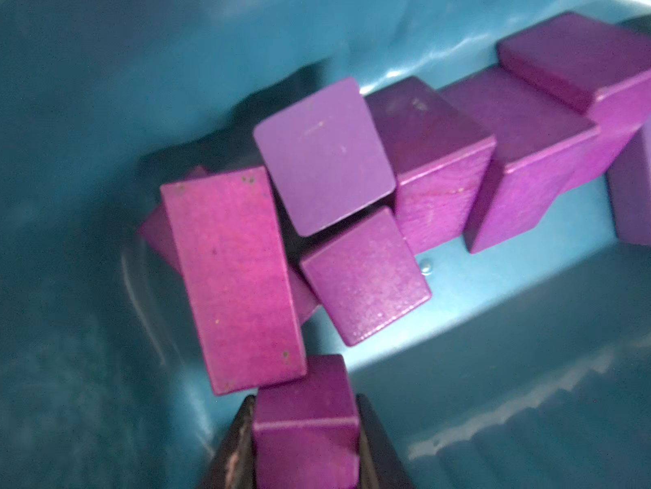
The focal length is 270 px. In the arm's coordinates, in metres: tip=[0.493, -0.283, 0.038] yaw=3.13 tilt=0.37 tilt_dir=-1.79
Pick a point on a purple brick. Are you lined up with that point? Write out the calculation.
Purple brick: pixel (304, 406)
Going straight down, the gripper lands at: (311, 407)
Offset right in the picture ≈ -0.003 m
Offset up in the picture ≈ 0.016 m
Picture right, in the arm's axes = (cos(yaw), sin(yaw)) = (cos(3.13), sin(3.13)) = (-1.000, 0.012)
Picture up, in the arm's axes = (-sin(yaw), cos(yaw)) = (-0.012, -1.000)
Move = offset right × picture right + offset up × picture up = -0.003 × (-1.000, 0.012) + 0.016 × (-0.012, -1.000) = (0.003, -0.016) m
Target = tip + move = (0.493, -0.283) + (0.003, -0.016) = (0.496, -0.299) m
Distance to move = √(0.003² + (-0.016)²) = 0.016 m
Lined up (within 0.02 m)? 0.016 < 0.02, so yes
